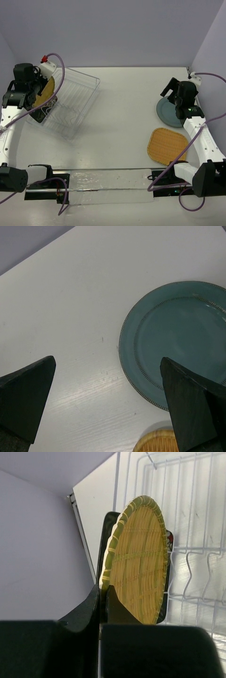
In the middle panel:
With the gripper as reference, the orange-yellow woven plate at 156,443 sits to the right.
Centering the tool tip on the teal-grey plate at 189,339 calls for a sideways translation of 13 centimetres right.
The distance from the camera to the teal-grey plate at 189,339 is 31 centimetres.
